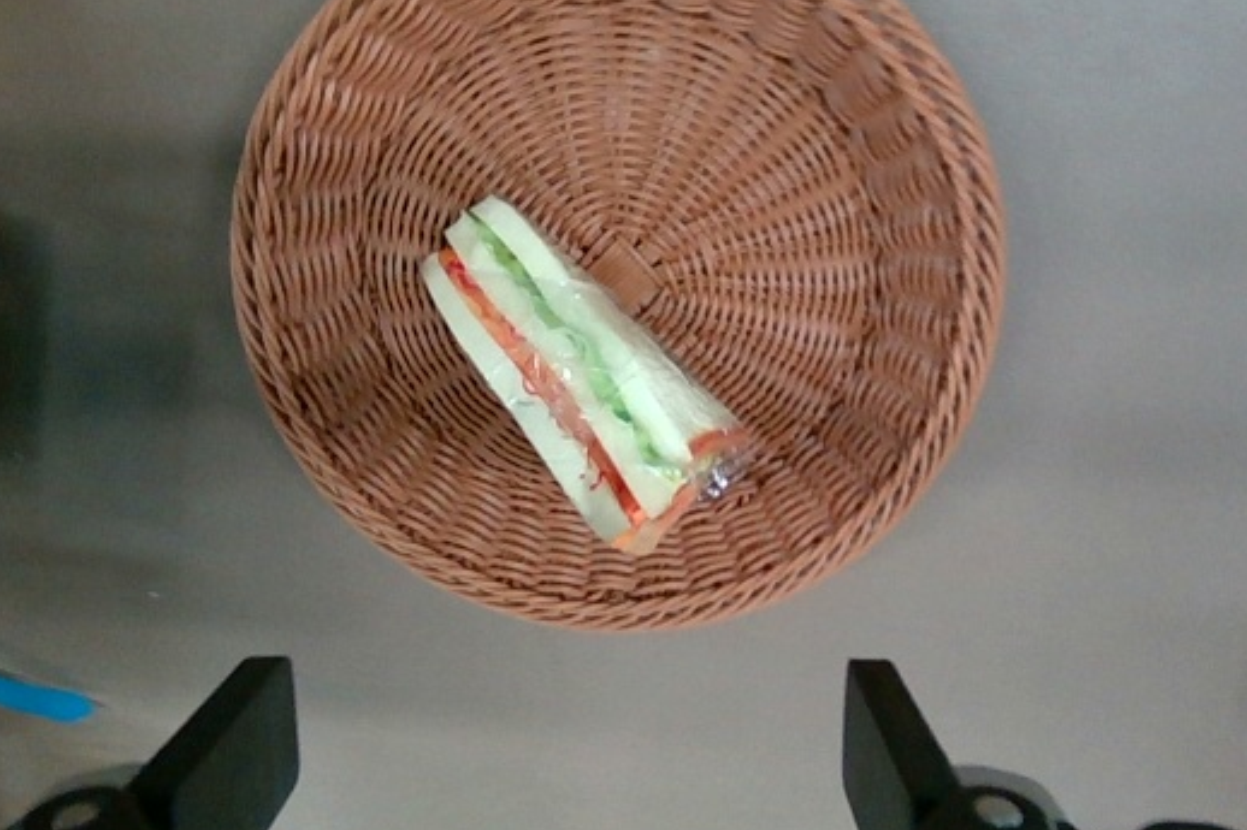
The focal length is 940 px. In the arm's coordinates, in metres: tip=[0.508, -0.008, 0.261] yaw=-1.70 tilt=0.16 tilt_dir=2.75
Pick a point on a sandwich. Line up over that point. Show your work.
Sandwich: pixel (583, 374)
Spot straight below the gripper: (628, 372)
Error right in the picture ≈ -0.016 m
Error up in the picture ≈ -0.001 m
Picture right, in the arm's axes = (cos(yaw), sin(yaw)) = (cos(-1.70), sin(-1.70)) = (-0.129, -0.992)
Picture up, in the arm's axes = (-sin(yaw), cos(yaw)) = (0.992, -0.129)
Move = error right × picture right + error up × picture up = -0.016 × (-0.129, -0.992) + (-0.001) × (0.992, -0.129) = (0.001, 0.016) m
Goal = tip + move = (0.508, -0.008) + (0.001, 0.016) = (0.509, 0.008) m
Distance to move = √(0.001² + 0.016²) = 0.016 m
Lined up before moving (within 0.02 m)? 0.016 < 0.02, so yes
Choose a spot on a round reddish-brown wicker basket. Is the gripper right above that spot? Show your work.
Round reddish-brown wicker basket: pixel (834, 97)
Spot straight below the gripper: (628, 372)
Error right in the picture ≈ 0.077 m
Error up in the picture ≈ 0.089 m
Picture right, in the arm's axes = (cos(yaw), sin(yaw)) = (cos(-1.70), sin(-1.70)) = (-0.129, -0.992)
Picture up, in the arm's axes = (-sin(yaw), cos(yaw)) = (0.992, -0.129)
Move = error right × picture right + error up × picture up = 0.077 × (-0.129, -0.992) + 0.089 × (0.992, -0.129) = (0.078, -0.088) m
Goal = tip + move = (0.508, -0.008) + (0.078, -0.088) = (0.586, -0.096) m
Distance to move = √(0.078² + (-0.088)²) = 0.118 m
Lined up (within 0.02 m)? 0.118 ≥ 0.02, so no
